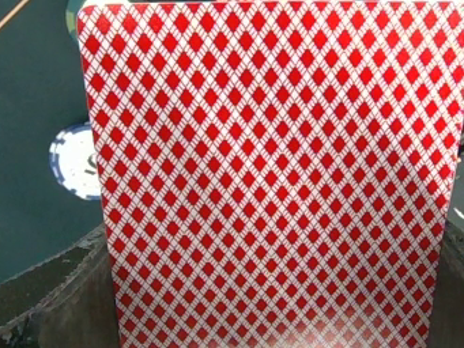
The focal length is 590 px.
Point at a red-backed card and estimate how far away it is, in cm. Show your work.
Location: (278, 108)
Endpoints: (107, 226), (444, 216)
Span in the image = √((444 − 107)² + (226 − 216)²) = 337 px
True span ≈ 6.2 cm
Depth = focal length × true span ÷ span in the image = 590 × 6.2 ÷ 337 = 10.9 cm
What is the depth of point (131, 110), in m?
0.097
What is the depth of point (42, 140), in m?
0.307
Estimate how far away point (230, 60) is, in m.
0.096
